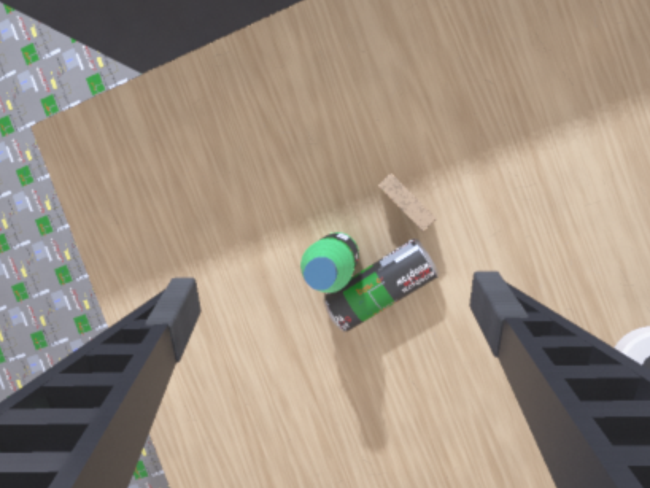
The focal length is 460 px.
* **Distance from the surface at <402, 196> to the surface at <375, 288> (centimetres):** 10.8
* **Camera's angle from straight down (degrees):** 9
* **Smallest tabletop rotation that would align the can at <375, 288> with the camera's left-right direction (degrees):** 33
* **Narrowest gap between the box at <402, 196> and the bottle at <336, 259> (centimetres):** 6.7
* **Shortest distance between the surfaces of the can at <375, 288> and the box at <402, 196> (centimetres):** 1.2
